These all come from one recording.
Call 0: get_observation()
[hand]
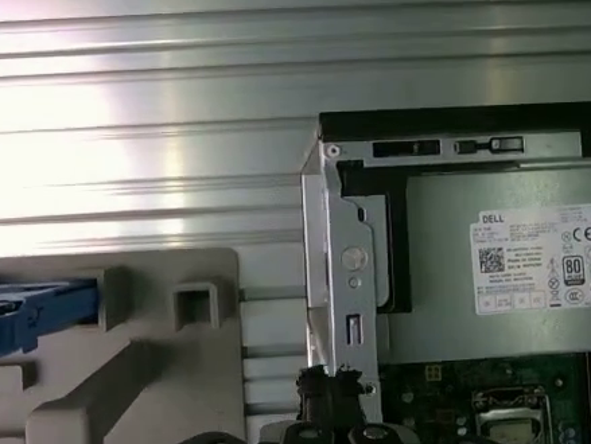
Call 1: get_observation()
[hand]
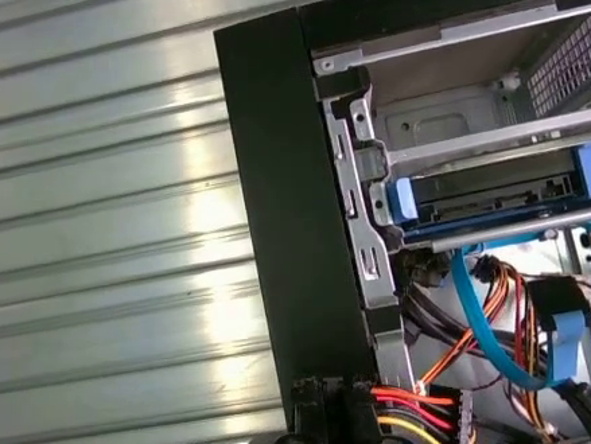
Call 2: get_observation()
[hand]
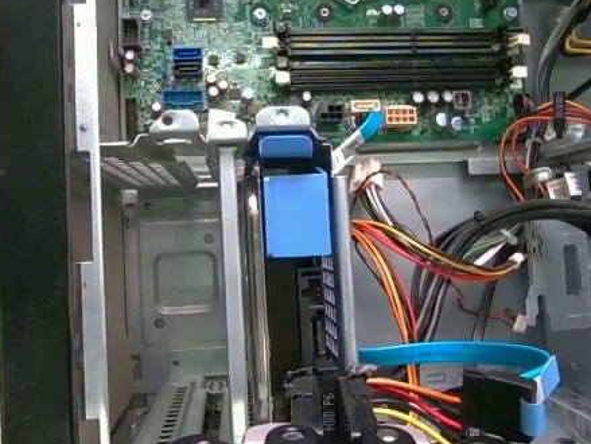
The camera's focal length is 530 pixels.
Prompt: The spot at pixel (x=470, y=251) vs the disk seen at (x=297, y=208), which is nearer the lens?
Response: the disk seen at (x=297, y=208)

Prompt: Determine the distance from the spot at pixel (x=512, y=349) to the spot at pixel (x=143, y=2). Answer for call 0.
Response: 323 mm

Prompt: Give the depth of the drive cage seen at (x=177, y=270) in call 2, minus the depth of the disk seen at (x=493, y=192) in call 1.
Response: 107 mm

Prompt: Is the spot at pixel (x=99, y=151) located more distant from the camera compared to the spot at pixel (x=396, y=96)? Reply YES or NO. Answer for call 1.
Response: YES

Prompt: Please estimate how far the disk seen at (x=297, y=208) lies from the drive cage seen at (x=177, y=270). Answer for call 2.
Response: 170 mm

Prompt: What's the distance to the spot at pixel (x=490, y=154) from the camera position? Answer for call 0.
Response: 210 mm

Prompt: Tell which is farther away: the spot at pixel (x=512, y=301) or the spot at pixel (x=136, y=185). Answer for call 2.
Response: the spot at pixel (x=512, y=301)

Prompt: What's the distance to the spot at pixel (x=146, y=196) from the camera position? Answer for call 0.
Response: 371 mm

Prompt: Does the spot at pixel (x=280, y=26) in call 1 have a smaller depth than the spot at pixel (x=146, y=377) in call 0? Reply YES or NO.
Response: YES

